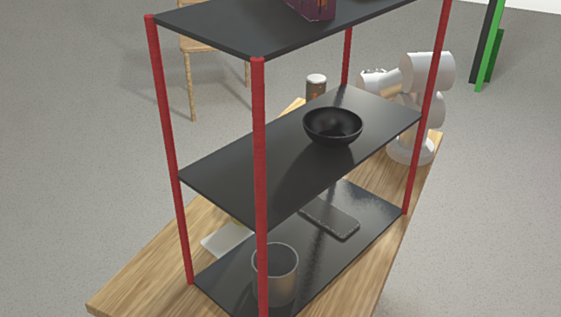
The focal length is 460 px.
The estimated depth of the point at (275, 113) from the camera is two hundred eighty centimetres.
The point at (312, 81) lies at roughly one hundred forty-three centimetres from the camera.
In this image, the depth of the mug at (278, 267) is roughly ninety-four centimetres.
